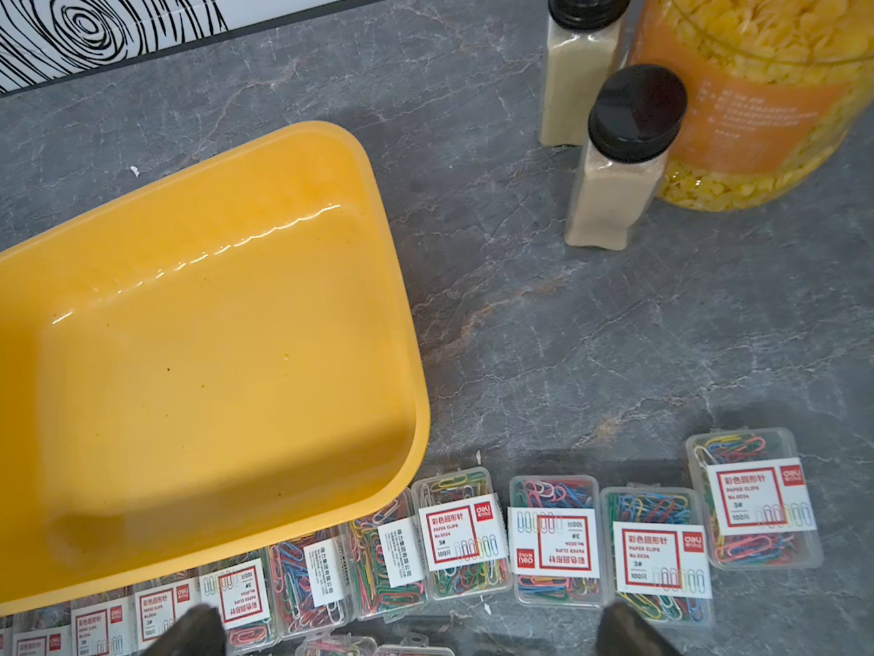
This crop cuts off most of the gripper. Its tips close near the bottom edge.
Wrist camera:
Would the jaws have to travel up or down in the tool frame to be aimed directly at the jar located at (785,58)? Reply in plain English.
It's up in the gripper's frame.
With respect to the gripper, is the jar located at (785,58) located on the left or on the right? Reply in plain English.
Right, I think.
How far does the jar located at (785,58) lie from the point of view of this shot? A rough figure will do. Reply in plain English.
About 190 millimeters from the camera.
